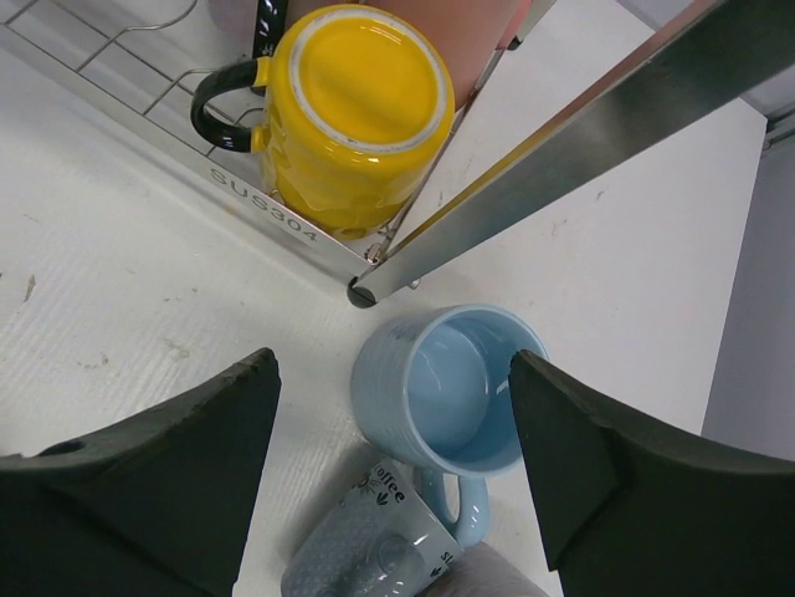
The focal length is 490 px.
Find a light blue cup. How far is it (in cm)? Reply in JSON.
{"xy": [429, 382], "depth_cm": 32.7}
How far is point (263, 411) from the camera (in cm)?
13.1
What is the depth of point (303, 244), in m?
0.324
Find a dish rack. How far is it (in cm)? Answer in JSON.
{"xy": [128, 65], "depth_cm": 30.5}
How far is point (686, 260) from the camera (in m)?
0.439
